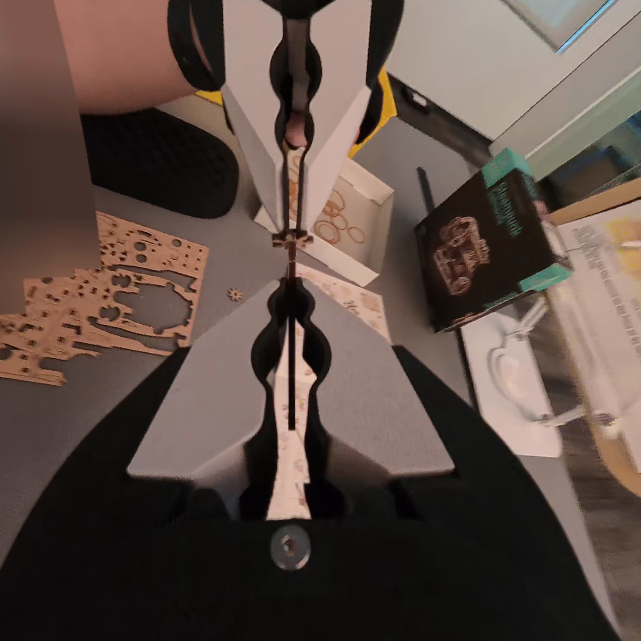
Next, the distance between the thin dark stick at <291, 366> and the grey table at <3, 453>. Answer: A straight line from the thin dark stick at <291, 366> to the grey table at <3, 453> would be 0.216 meters long.
Camera-wise, the cut-out wooden sheet at <68, 314> or the grey table at <3, 453>, which is closer? Answer: Comparing the cut-out wooden sheet at <68, 314> and the grey table at <3, 453>, the smaller distance from the camera belongs to the grey table.
Tell me the distance from the camera to the thin dark stick at <291, 366>. Answer: From the look of it, the thin dark stick at <291, 366> is 0.148 meters from the camera.
